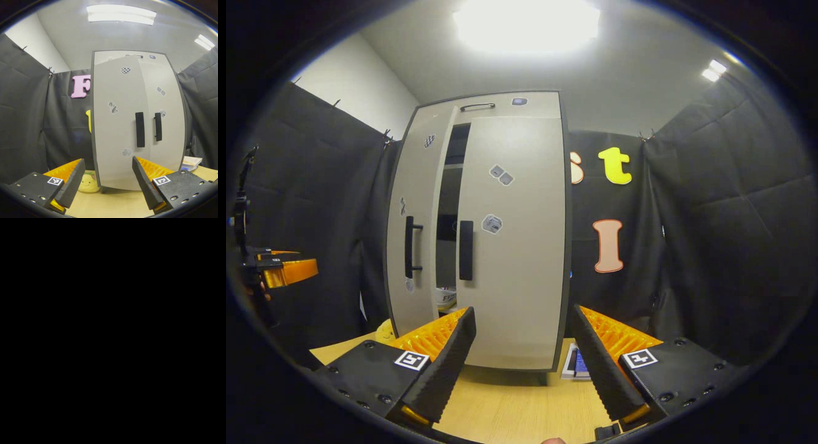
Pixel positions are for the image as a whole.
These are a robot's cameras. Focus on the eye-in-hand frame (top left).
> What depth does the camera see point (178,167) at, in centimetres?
Approximately 46 cm.
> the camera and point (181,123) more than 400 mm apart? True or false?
True.
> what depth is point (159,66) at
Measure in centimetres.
Approximately 59 cm.
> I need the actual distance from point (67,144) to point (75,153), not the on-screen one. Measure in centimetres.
Approximately 16 cm.
